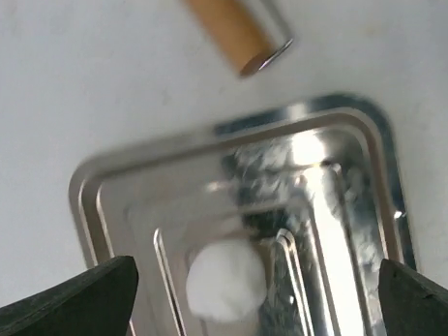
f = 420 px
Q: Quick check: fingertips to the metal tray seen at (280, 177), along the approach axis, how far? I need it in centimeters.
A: 13.7
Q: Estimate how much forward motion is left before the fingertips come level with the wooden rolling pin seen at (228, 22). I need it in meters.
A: 0.192
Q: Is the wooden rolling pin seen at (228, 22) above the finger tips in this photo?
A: yes
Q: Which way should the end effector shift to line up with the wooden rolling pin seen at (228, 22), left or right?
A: left
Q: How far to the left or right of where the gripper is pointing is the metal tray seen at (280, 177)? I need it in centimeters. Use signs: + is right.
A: +1.1
